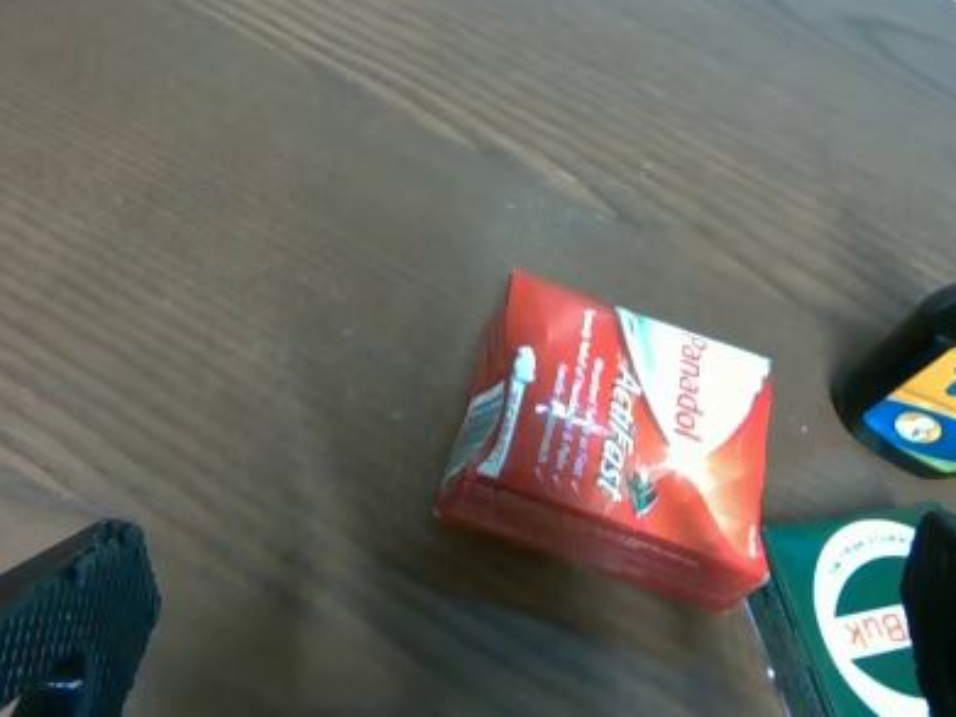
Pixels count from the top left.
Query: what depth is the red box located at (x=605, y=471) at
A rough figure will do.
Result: About 0.20 m.
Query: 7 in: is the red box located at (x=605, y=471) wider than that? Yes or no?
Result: No.
